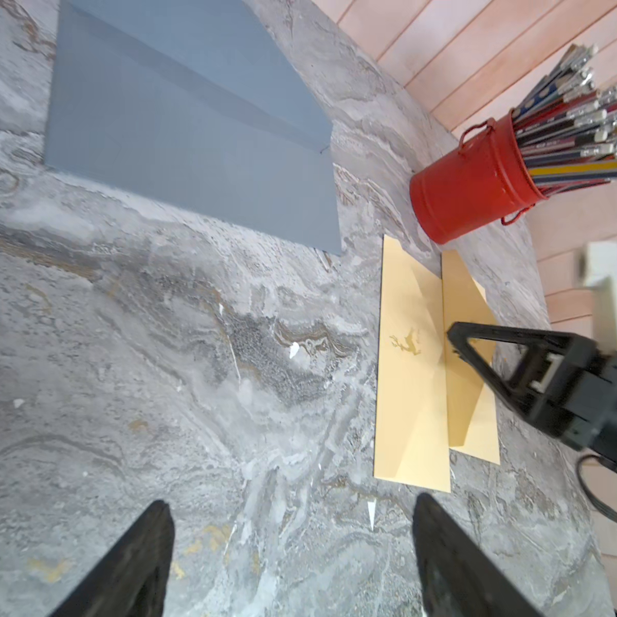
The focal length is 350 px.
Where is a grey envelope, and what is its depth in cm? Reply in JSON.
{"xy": [187, 119], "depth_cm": 23.8}
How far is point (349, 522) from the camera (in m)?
0.245
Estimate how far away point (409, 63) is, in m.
0.475
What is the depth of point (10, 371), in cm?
15.1
